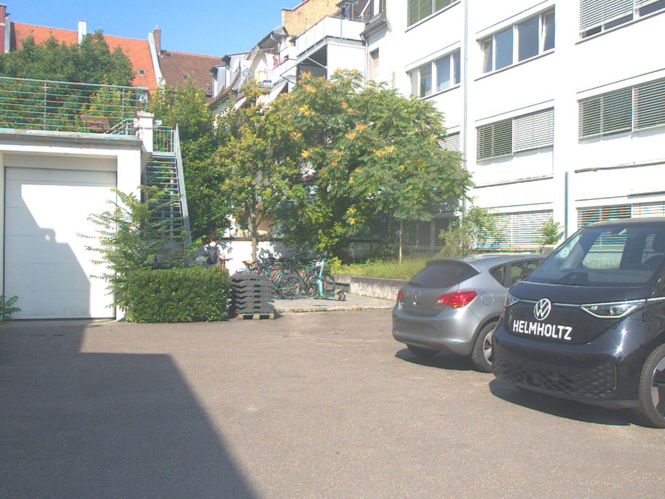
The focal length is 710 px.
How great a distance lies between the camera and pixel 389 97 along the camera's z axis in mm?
26456

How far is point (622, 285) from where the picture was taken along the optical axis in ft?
21.3

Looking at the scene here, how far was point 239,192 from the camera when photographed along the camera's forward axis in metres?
23.6

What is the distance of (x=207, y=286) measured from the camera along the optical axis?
15135 millimetres

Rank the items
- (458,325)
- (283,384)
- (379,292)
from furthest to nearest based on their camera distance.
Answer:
(379,292) → (458,325) → (283,384)

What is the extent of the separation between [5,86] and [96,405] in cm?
3893

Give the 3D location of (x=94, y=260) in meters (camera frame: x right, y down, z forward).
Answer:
(-5.65, 0.25, 17.10)

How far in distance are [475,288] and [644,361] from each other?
3135mm

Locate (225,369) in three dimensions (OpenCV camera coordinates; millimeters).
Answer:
(-1346, 1446, 9037)

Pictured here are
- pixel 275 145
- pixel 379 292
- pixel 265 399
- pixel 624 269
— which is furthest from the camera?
pixel 275 145

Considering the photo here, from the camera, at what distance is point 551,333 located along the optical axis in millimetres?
6705

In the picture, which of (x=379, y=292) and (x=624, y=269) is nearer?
(x=624, y=269)

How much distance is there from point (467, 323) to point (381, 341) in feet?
11.4

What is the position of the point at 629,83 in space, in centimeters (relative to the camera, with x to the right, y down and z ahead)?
(818, -434, 1933)

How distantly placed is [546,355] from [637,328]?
0.87 m

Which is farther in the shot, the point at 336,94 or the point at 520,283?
the point at 336,94

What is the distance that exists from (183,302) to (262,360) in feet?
18.2

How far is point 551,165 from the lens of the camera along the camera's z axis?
2255cm

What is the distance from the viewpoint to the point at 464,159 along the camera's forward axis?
23.7 m

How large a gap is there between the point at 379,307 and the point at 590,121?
8707 mm

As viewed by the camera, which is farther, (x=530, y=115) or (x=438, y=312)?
(x=530, y=115)

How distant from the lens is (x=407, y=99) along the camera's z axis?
26.1 m

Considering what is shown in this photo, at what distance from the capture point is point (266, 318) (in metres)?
16.3
